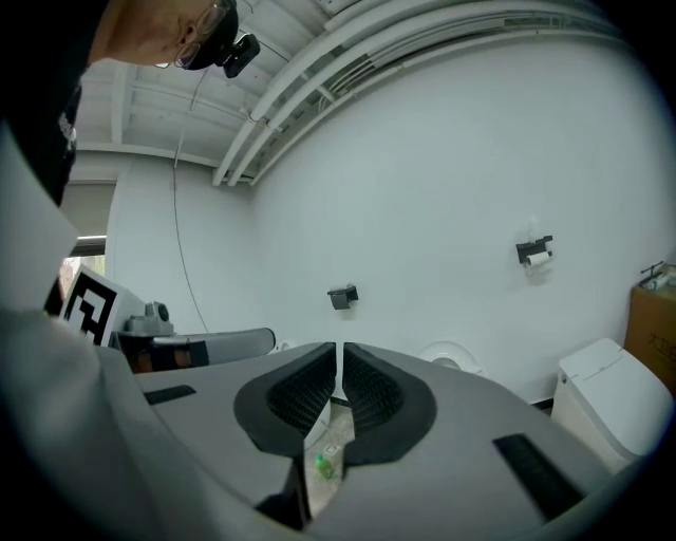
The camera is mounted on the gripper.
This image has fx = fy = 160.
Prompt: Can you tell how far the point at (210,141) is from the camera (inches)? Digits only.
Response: 48.2

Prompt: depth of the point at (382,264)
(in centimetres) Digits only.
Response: 94.9

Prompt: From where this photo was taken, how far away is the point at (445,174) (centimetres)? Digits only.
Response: 69.4

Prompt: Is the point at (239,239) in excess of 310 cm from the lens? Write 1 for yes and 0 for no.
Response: 0

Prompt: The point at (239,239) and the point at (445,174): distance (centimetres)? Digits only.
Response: 198.0

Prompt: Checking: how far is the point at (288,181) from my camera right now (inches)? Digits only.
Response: 56.0

